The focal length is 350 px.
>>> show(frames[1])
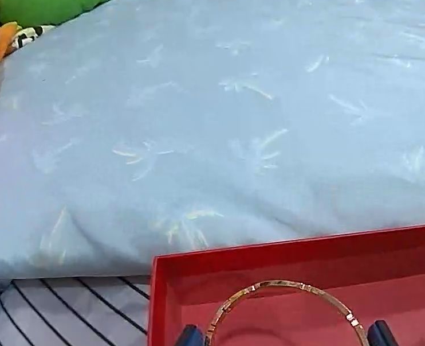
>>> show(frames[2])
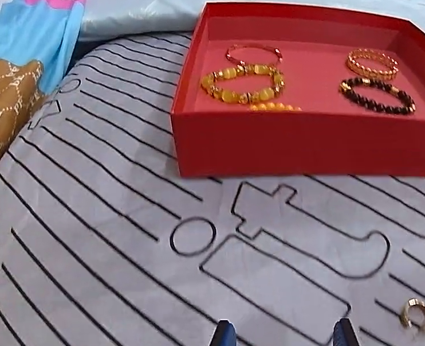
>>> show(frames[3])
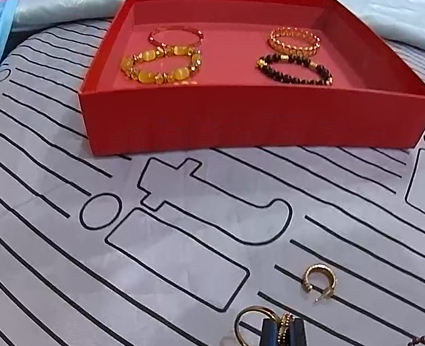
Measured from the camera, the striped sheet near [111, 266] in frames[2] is 18.0 centimetres away.
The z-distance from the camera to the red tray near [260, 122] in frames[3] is 22.0 centimetres.
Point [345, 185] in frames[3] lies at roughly 21.5 centimetres from the camera.
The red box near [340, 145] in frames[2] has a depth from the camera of 20.0 centimetres.
